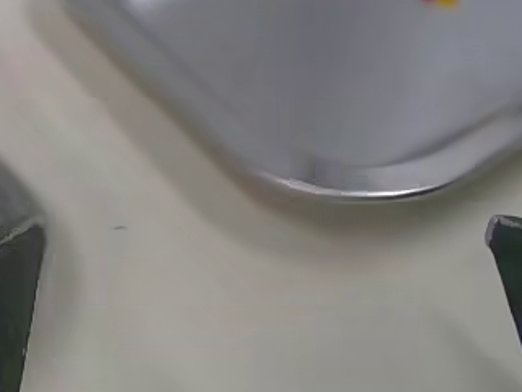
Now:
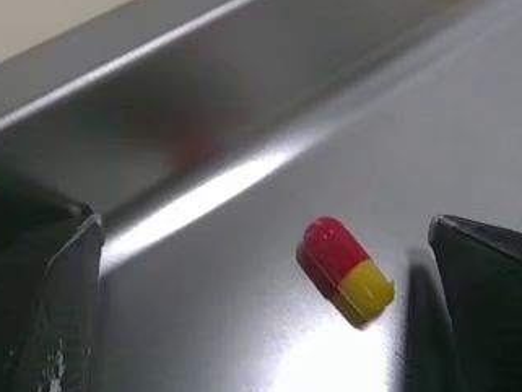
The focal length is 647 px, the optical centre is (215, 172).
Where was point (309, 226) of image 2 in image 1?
out of view
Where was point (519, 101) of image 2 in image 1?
out of view
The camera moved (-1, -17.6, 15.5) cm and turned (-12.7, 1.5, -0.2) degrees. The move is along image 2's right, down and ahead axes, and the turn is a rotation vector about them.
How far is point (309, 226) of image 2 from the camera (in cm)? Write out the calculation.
Match in image 1: out of view, so can't triangulate
Estimated depth ≈ 11.5 cm
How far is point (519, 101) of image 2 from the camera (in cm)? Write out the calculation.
Match in image 1: out of view, so can't triangulate
Estimated depth ≈ 13.7 cm
